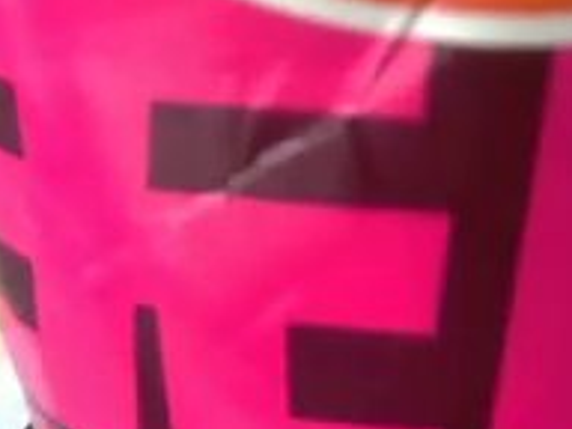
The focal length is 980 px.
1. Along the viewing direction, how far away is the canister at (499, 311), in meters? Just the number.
0.051
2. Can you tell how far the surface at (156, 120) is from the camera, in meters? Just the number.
0.051
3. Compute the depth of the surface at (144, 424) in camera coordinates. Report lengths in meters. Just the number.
0.060
